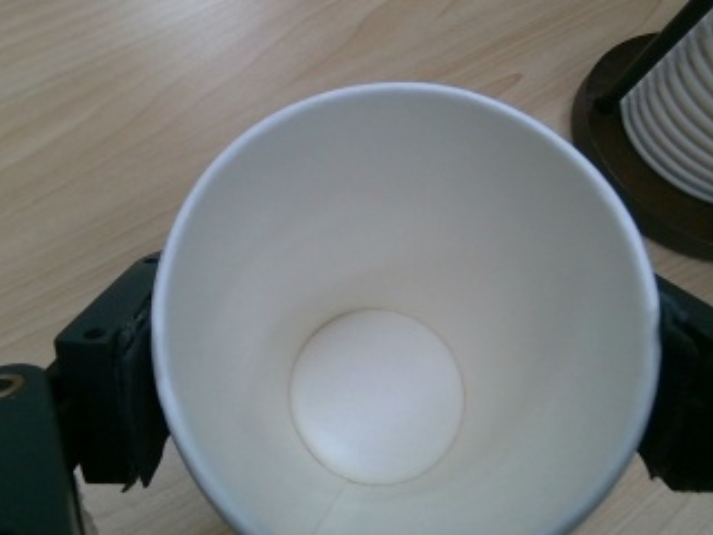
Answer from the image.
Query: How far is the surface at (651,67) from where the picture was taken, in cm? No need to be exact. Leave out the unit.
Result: 18
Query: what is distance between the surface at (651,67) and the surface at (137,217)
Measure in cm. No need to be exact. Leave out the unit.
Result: 19
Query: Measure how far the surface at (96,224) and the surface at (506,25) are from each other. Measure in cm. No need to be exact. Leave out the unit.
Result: 20
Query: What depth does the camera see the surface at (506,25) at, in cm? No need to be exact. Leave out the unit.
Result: 23
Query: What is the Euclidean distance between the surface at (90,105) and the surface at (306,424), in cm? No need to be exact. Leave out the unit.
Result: 16
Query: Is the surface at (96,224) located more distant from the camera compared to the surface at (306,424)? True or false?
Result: True
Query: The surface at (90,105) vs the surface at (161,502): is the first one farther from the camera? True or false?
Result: True
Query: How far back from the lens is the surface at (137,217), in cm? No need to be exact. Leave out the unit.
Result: 17
